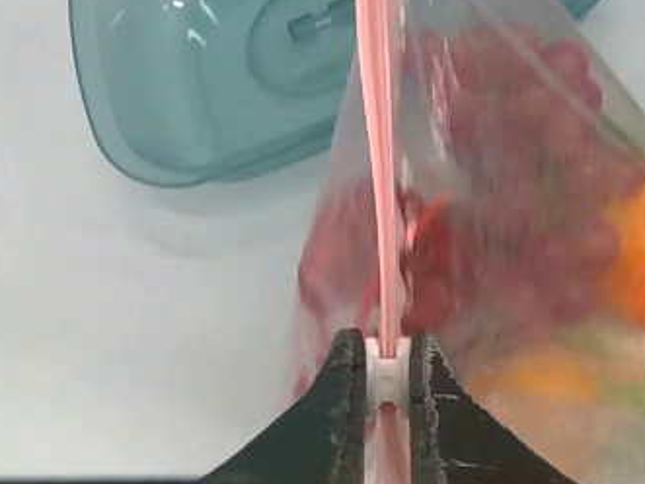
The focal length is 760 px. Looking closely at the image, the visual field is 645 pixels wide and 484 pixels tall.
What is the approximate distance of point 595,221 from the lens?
260 millimetres

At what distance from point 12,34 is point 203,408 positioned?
381mm

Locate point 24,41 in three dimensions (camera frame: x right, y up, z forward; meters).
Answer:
(-0.250, 0.168, 0.673)

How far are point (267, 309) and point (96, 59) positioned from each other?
8.05 inches

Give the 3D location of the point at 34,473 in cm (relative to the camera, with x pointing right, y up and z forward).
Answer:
(-19.9, -16.0, 54.4)

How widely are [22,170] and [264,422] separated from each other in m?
0.299

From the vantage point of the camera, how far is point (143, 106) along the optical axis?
549mm

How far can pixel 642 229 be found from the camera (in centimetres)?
26.7

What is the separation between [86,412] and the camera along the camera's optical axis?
54.2 cm

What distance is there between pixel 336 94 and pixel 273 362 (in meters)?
0.190

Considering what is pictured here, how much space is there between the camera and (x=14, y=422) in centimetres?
56.2

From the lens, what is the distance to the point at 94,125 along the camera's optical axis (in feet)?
1.667

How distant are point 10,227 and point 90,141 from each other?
0.091 metres

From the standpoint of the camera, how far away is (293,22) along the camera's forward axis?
567 mm

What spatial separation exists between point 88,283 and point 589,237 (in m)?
0.413

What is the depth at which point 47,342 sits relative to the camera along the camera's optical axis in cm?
57.2

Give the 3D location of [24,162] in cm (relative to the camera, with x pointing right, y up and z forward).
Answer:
(-23.5, 6.2, 63.2)

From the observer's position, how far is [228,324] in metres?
0.521
